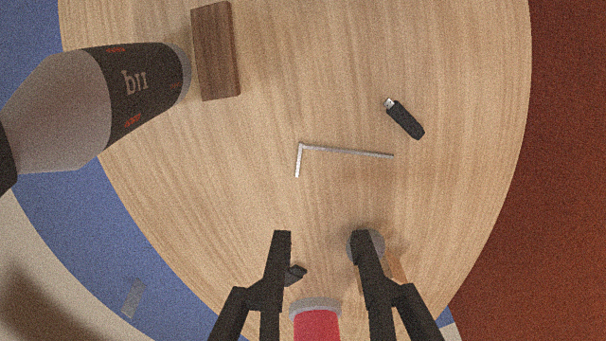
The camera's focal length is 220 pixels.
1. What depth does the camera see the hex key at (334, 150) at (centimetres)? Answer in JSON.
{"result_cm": 17.9}
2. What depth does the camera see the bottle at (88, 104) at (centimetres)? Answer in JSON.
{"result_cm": 5.5}
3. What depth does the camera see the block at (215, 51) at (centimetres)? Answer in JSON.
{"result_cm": 12.8}
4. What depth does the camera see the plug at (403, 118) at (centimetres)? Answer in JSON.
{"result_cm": 16.3}
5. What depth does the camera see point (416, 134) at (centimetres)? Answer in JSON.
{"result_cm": 17.0}
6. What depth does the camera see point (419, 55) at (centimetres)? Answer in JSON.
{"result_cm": 14.3}
